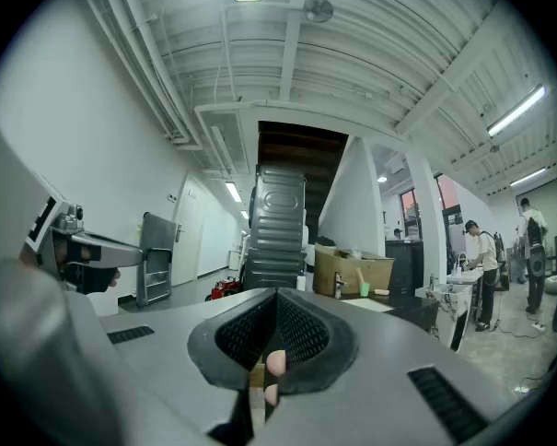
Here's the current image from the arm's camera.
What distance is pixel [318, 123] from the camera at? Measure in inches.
That's 58.7 inches.
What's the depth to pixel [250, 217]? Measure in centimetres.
Pixel [250, 217] sits about 134.8 centimetres away.
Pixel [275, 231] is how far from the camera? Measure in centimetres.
Looks like 126.1 centimetres.
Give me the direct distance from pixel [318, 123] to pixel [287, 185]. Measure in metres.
The distance is about 0.961 metres.
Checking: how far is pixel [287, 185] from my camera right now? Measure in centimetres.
Estimated at 136.3 centimetres.
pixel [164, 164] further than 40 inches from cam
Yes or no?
Yes.
